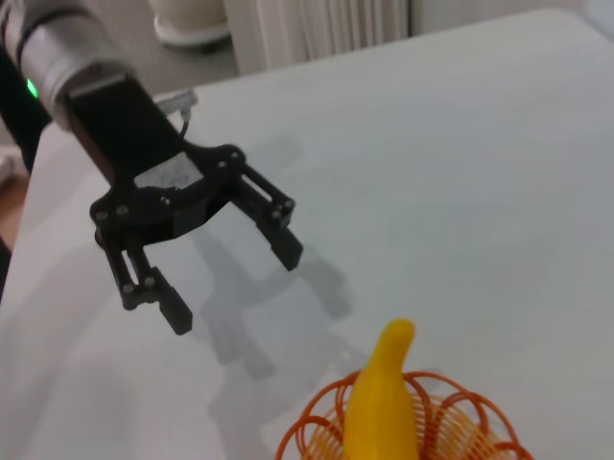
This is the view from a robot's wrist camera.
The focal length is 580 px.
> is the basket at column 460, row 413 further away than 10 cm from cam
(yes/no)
yes
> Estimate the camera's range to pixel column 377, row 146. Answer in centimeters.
roughly 52.3 cm
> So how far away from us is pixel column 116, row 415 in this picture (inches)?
roughly 14.2 in
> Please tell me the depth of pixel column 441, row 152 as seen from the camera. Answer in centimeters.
roughly 50.2 cm
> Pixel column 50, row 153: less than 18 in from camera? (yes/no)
no
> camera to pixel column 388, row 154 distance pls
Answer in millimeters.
roughly 511 mm
